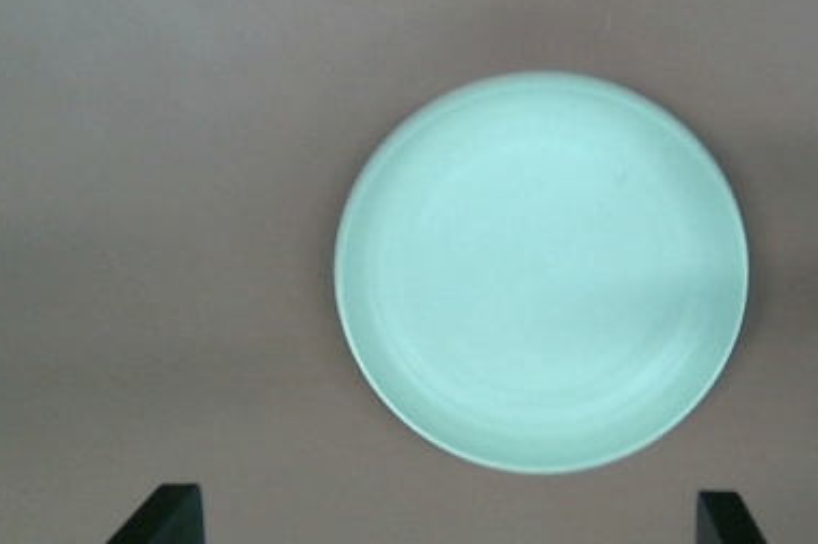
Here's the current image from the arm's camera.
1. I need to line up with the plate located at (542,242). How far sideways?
right 3.1 cm
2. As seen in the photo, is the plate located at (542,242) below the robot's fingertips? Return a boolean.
false
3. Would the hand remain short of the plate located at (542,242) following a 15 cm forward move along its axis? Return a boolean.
true
